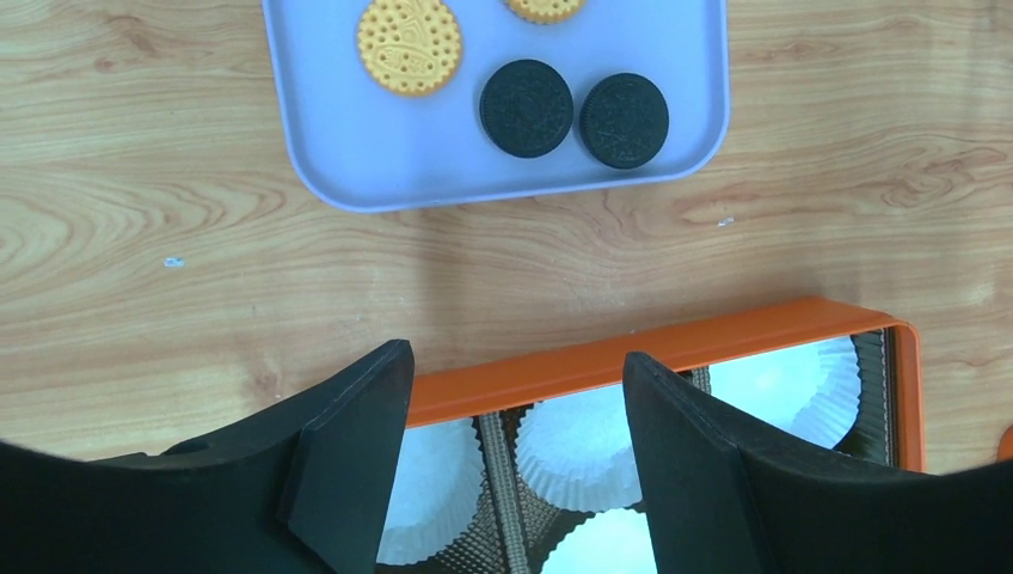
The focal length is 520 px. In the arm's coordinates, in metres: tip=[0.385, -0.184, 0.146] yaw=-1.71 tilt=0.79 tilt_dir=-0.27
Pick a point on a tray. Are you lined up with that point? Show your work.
Tray: pixel (392, 152)
Spot straight below the gripper: (485, 303)
Gap right in the picture ≈ -0.048 m
Gap up in the picture ≈ 0.077 m
Picture right, in the arm's axes = (cos(yaw), sin(yaw)) = (cos(-1.71), sin(-1.71)) = (-0.139, -0.990)
Picture up, in the arm's axes = (-sin(yaw), cos(yaw)) = (0.990, -0.139)
Move = gap right × picture right + gap up × picture up = -0.048 × (-0.139, -0.990) + 0.077 × (0.990, -0.139) = (0.083, 0.037) m
Goal = tip + move = (0.385, -0.184) + (0.083, 0.037) = (0.468, -0.147) m
Length of the move = √(0.083² + 0.037²) = 0.091 m
Lined up (within 0.02 m)? 0.091 ≥ 0.02, so no
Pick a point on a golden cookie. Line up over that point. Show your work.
Golden cookie: pixel (410, 32)
Spot straight below the gripper: (485, 303)
Gap right in the picture ≈ -0.038 m
Gap up in the picture ≈ 0.130 m
Picture right, in the arm's axes = (cos(yaw), sin(yaw)) = (cos(-1.71), sin(-1.71)) = (-0.139, -0.990)
Picture up, in the arm's axes = (-sin(yaw), cos(yaw)) = (0.990, -0.139)
Move = gap right × picture right + gap up × picture up = -0.038 × (-0.139, -0.990) + 0.130 × (0.990, -0.139) = (0.134, 0.020) m
Goal = tip + move = (0.385, -0.184) + (0.134, 0.020) = (0.519, -0.164) m
Length of the move = √(0.134² + 0.020²) = 0.135 m
Lined up to begin with (within 0.02 m)? 0.135 ≥ 0.02, so no
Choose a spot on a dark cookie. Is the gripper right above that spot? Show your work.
Dark cookie: pixel (526, 107)
Spot straight below the gripper: (485, 303)
Gap right in the picture ≈ 0.017 m
Gap up in the picture ≈ 0.099 m
Picture right, in the arm's axes = (cos(yaw), sin(yaw)) = (cos(-1.71), sin(-1.71)) = (-0.139, -0.990)
Picture up, in the arm's axes = (-sin(yaw), cos(yaw)) = (0.990, -0.139)
Move = gap right × picture right + gap up × picture up = 0.017 × (-0.139, -0.990) + 0.099 × (0.990, -0.139) = (0.096, -0.031) m
Goal = tip + move = (0.385, -0.184) + (0.096, -0.031) = (0.481, -0.215) m
Length of the move = √(0.096² + (-0.031)²) = 0.101 m
Lined up (within 0.02 m)? 0.101 ≥ 0.02, so no
